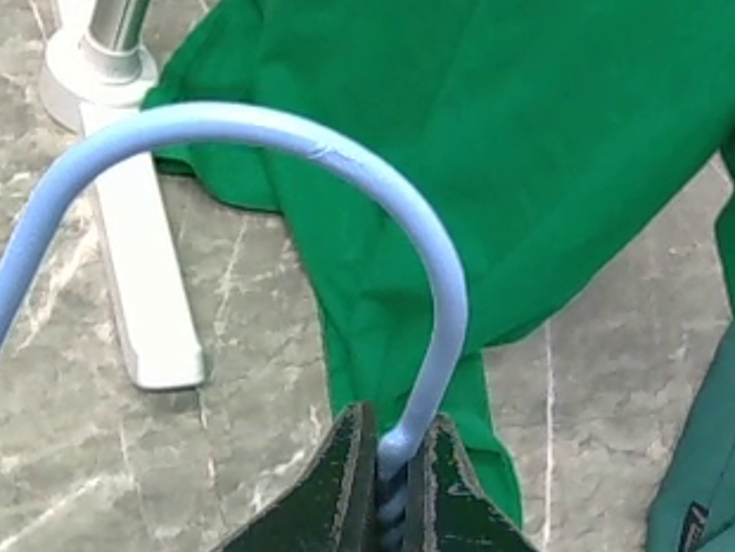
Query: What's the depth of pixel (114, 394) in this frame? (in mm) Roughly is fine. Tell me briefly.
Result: It's about 421 millimetres away.
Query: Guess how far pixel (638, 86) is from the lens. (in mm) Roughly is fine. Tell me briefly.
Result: 326 millimetres or so.
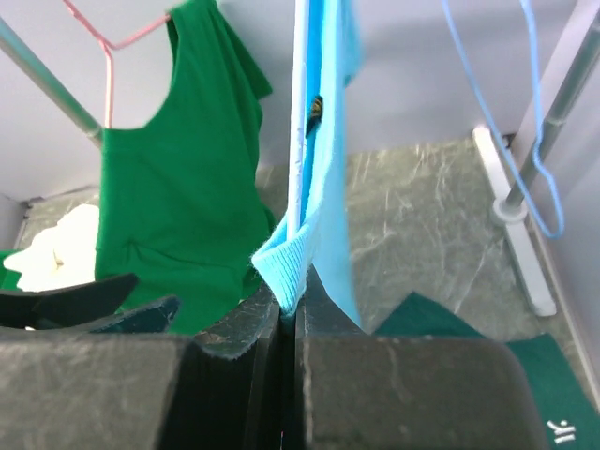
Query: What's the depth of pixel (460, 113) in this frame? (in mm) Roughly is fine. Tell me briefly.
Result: It's about 701 millimetres away.
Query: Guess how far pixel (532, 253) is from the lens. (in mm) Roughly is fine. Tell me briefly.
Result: 602 millimetres or so.
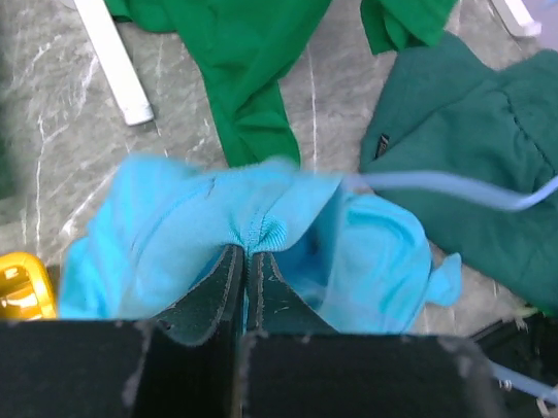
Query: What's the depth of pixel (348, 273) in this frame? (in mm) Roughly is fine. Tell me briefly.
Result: It's about 374 millimetres away.
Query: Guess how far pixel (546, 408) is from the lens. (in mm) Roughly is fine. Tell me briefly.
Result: 469 millimetres or so.
